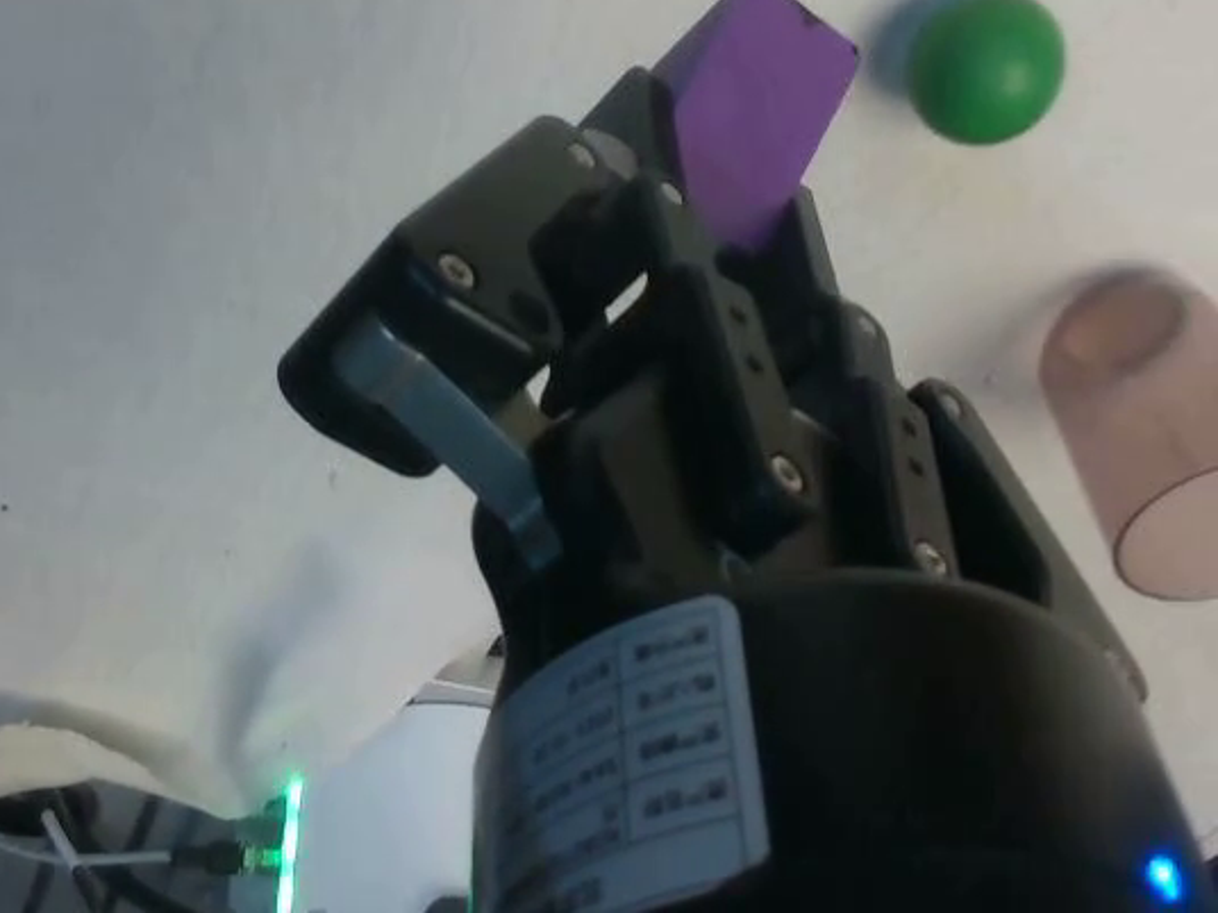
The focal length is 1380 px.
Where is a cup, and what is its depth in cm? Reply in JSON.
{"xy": [1137, 428], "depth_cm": 43.6}
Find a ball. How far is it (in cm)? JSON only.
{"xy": [985, 64], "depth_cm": 38.2}
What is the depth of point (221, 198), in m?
0.450
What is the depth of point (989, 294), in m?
0.487
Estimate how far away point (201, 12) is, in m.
0.405
